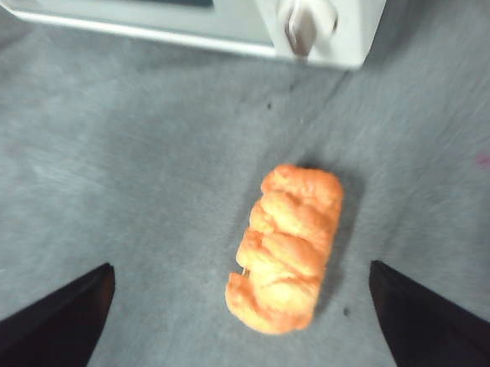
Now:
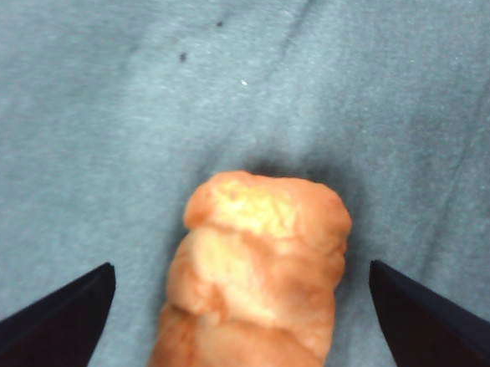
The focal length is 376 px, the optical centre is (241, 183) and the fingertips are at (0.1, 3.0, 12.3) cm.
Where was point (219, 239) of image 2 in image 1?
[275, 194]
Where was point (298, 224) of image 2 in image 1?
[314, 190]
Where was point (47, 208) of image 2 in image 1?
[191, 182]
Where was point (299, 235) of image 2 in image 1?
[314, 195]
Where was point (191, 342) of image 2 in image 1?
[259, 239]
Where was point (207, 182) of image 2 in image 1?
[273, 170]
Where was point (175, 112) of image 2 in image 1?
[262, 135]
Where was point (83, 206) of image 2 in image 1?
[210, 183]
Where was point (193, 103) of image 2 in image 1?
[272, 130]
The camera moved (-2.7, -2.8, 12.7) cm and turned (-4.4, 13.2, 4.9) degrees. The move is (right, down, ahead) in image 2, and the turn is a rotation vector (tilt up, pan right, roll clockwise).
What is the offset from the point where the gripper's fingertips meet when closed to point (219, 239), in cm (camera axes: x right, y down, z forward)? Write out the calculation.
In image 1: (275, 194)
Lens distortion: small
Corrected for the turn = (275, 194) rotated by (4.4, -13.2, -4.9) degrees = (188, 166)
Shift in y = 166 - 239 = -73 px
Pixels from centre = 166 - 183 = -17 px
Depth = (focal length × move down - pixels from centre × move ahead) / shift = (376 × (-2.8) - (-17) × 12.7) / (-73) = (-1052.8 - (-215.9)) / (-73) = -836.9 / (-73) = 11.5 cm
Right of the camera = (x - centre x) × depth / focal length = (219 - 241) × 11.5 / 376 = -0.7 cm
Down from the camera = (y - centre y) × depth / focal length = (239 - 183) × 11.5 / 376 = 1.7 cm
Offset = (right, down, depth) - fingertips = (-0.7, 1.7, 11.5) - (0.1, 3.0, 12.3) = (-0.8, -1.3, -0.8) cm
If I closed now, would that point be between the fingertips? maybe
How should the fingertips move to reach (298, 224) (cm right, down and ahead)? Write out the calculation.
In image 1: (314, 190)
Lens distortion: small
Corrected for the turn = (314, 190) rotated by (4.4, -13.2, -4.9) degrees = (226, 159)
Shift in x = 226 - 298 = -72 px
Pixels from centre = 226 - 241 = -15 px
Depth = (focal length × move right - pixels from centre × move ahead) / shift = (376 × (-2.7) - (-15) × 12.7) / (-72) = (-1015.2 - (-190.5)) / (-72) = -824.7 / (-72) = 11.5 cm
Right of the camera = (x - centre x) × depth / focal length = (298 - 241) × 11.5 / 376 = 1.7 cm
Down from the camera = (y - centre y) × depth / focal length = (224 - 183) × 11.5 / 376 = 1.3 cm
Offset = (right, down, depth) - fingertips = (1.7, 1.3, 11.5) - (0.1, 3.0, 12.3) = (1.6, -1.7, -0.8) cm
If I closed now, would that point be between the fingertips? no
